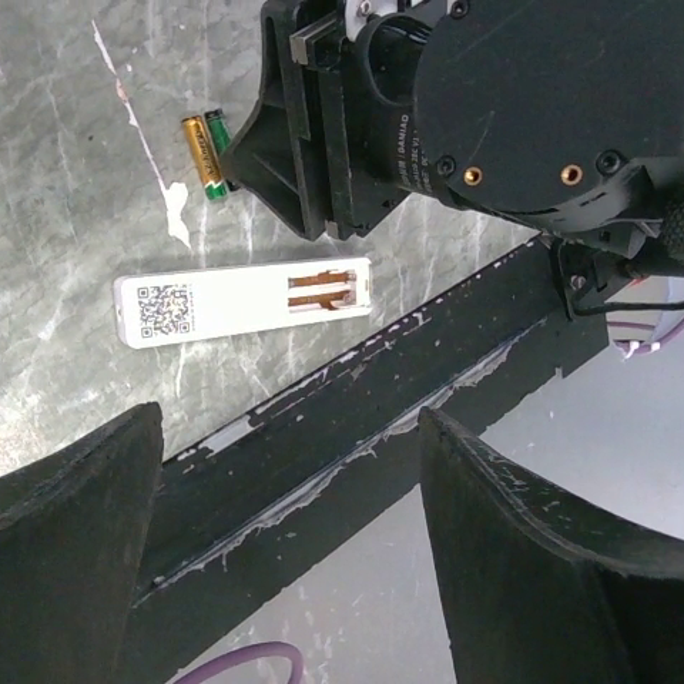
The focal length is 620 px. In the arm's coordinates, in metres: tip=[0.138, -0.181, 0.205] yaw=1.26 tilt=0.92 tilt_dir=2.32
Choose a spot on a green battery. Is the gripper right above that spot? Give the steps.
Green battery: pixel (215, 124)
Spot straight below the gripper: (95, 340)
Error right in the picture ≈ 0.061 m
Error up in the picture ≈ 0.112 m
Picture right, in the arm's axes = (cos(yaw), sin(yaw)) = (cos(1.26), sin(1.26)) = (0.306, 0.952)
Picture up, in the arm's axes = (-sin(yaw), cos(yaw)) = (-0.952, 0.306)
Move = error right × picture right + error up × picture up = 0.061 × (0.306, 0.952) + 0.112 × (-0.952, 0.306) = (-0.088, 0.092) m
Target = tip + move = (0.138, -0.181) + (-0.088, 0.092) = (0.050, -0.089) m
Distance to move = √((-0.088)² + 0.092²) = 0.127 m
Lined up (within 0.02 m)? 0.127 ≥ 0.02, so no
